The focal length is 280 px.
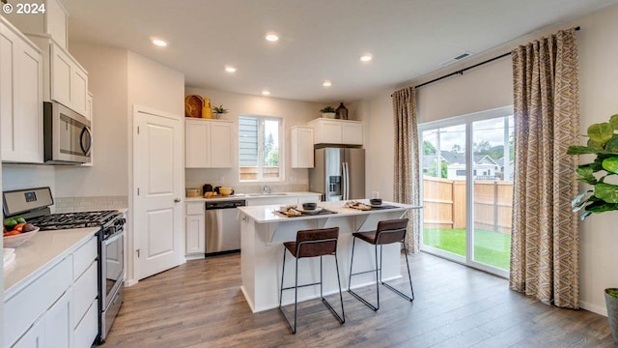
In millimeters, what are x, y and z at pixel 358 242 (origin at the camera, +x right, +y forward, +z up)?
(593, 3322, -811)

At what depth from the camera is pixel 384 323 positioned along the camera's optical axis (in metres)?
2.55

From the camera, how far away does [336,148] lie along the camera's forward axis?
5469 millimetres

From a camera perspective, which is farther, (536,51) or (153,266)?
(153,266)

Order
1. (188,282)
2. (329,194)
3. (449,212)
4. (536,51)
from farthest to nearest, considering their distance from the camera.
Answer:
1. (329,194)
2. (449,212)
3. (188,282)
4. (536,51)

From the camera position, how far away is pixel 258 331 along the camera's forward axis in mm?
2439

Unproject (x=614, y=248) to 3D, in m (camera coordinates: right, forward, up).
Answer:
(2.82, 2.58, -0.69)

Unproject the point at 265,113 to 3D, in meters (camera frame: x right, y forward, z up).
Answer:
(-0.87, 5.52, 1.20)

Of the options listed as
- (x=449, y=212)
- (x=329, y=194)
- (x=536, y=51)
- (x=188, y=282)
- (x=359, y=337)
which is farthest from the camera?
(x=329, y=194)

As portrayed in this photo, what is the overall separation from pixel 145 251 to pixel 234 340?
2021 mm

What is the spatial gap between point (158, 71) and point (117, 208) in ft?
6.19

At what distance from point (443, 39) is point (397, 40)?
1.68 feet

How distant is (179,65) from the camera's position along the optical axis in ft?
12.7

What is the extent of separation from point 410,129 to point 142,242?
4211mm

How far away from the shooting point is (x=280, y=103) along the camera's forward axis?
5.68 metres

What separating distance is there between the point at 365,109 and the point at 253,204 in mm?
2960

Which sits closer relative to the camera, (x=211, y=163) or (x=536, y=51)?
(x=536, y=51)

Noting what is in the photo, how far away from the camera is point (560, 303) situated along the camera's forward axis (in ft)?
9.11

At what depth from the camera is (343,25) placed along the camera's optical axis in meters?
2.83

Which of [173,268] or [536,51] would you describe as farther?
[173,268]

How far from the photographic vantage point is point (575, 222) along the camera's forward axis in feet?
8.80

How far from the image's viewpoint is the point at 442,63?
382 centimetres

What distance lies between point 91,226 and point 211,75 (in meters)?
2.85
